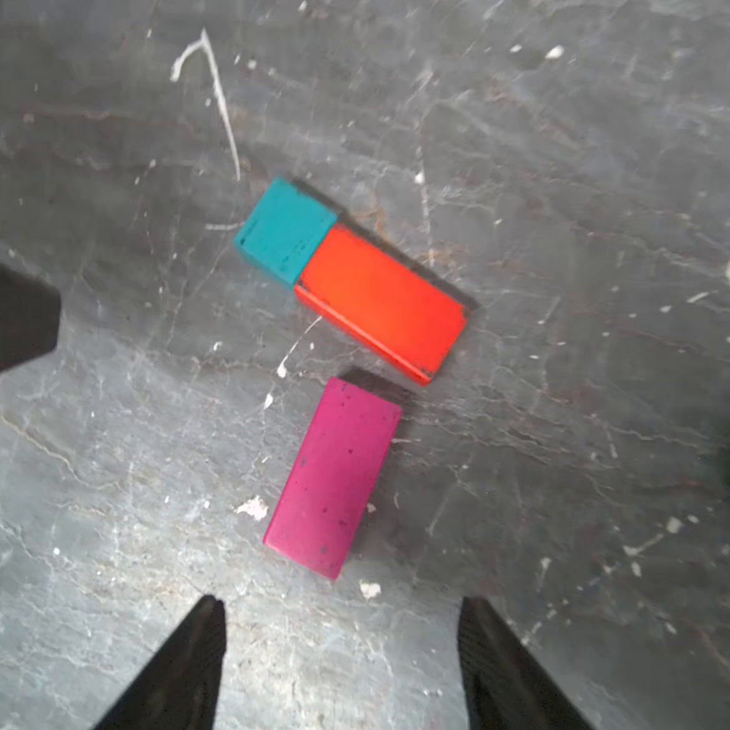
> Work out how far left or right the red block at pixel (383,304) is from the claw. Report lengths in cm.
right by 1.2 cm
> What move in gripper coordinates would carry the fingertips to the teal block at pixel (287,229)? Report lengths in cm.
left by 2.4 cm / up by 6.3 cm / forward by 10.2 cm
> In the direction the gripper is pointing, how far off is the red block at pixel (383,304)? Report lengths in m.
0.085 m
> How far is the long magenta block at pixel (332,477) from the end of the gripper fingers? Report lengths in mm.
55 mm
